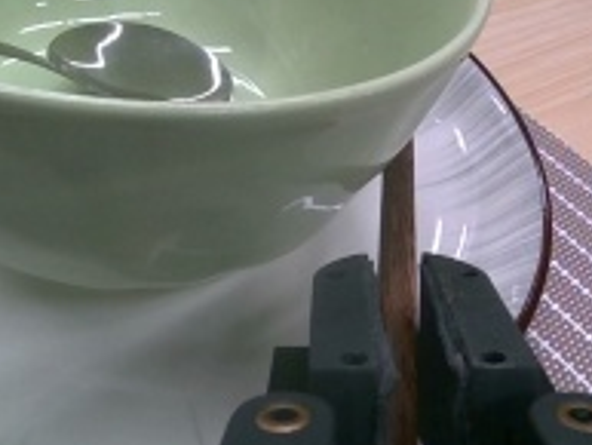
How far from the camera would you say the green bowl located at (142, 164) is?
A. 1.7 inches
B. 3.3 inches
B
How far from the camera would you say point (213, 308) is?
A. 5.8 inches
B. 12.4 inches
A
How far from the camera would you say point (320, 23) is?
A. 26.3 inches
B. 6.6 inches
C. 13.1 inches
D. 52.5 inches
B
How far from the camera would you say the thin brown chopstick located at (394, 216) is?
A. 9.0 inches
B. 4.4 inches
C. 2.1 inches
B
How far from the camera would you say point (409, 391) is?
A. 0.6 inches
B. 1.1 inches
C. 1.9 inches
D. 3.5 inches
D
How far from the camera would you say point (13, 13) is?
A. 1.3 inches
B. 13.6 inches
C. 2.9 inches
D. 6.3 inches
D
